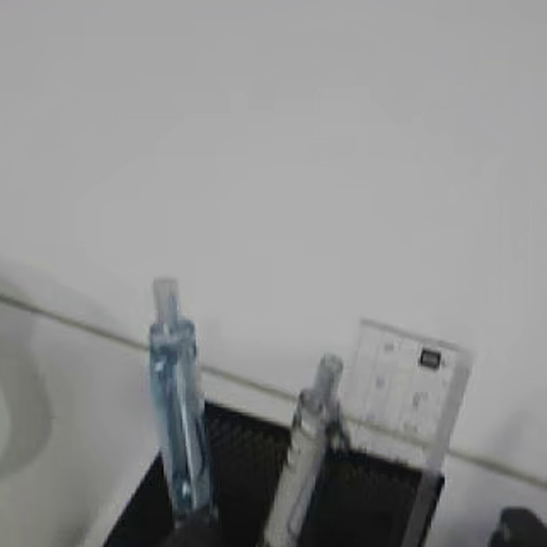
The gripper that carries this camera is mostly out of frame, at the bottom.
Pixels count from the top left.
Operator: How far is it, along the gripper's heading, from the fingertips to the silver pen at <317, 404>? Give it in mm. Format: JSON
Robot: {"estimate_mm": 85}
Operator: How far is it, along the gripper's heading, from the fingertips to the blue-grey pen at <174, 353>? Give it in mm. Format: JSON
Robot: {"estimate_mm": 82}
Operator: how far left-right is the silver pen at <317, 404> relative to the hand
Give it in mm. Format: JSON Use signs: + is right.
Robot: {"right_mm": -7}
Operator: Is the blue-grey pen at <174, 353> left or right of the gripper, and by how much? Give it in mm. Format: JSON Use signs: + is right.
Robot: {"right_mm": -41}
